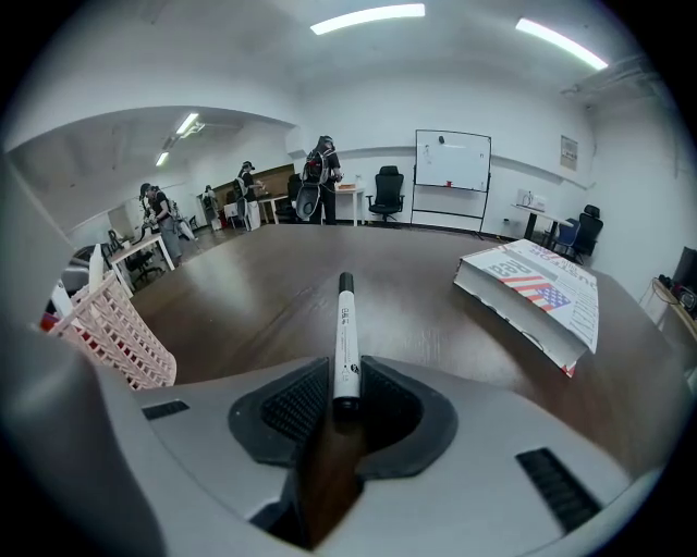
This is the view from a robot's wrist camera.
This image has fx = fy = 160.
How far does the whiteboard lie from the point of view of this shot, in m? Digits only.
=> 1.98
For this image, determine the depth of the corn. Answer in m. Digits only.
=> can't see any corn
